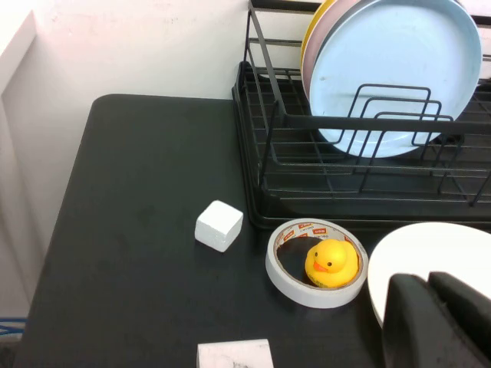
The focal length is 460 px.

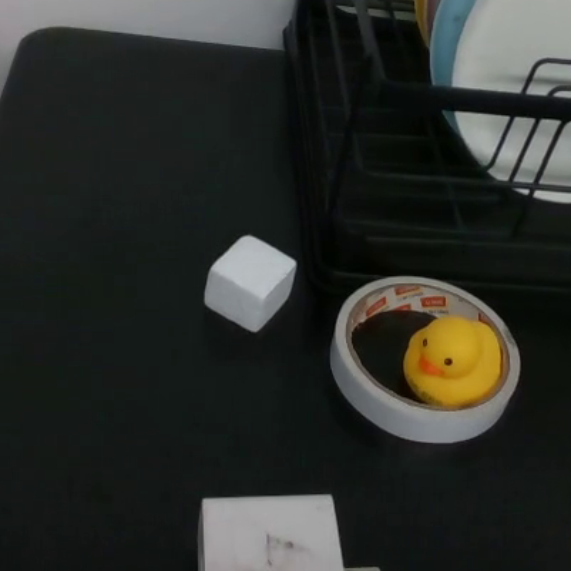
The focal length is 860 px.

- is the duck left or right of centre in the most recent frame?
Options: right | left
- right
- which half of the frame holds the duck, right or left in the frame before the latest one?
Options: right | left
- right
